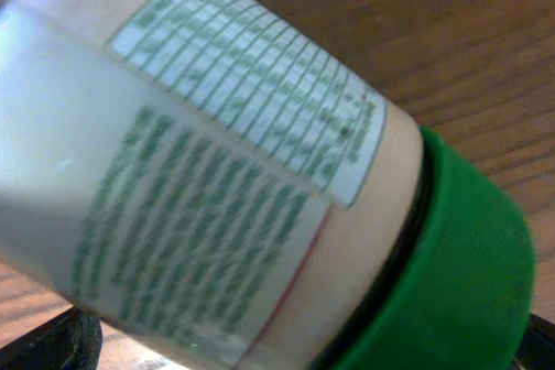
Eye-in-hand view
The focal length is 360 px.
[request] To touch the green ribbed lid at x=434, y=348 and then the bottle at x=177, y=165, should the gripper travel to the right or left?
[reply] left
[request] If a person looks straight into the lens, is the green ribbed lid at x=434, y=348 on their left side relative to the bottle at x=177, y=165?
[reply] yes
